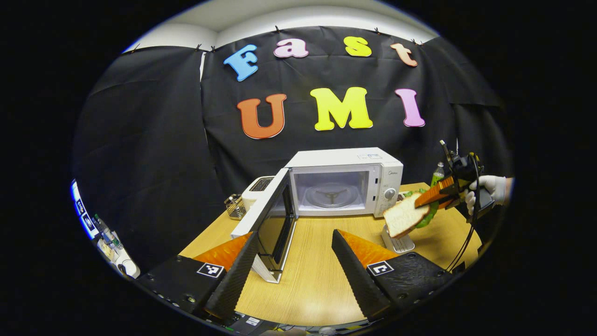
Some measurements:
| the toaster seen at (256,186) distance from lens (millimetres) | 549 |
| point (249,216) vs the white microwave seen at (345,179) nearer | point (249,216) |
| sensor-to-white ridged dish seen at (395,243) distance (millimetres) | 300 |
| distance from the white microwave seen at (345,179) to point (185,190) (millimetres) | 861 |
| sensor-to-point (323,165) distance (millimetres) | 459 |
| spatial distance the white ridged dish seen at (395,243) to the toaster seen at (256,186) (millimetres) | 518 |
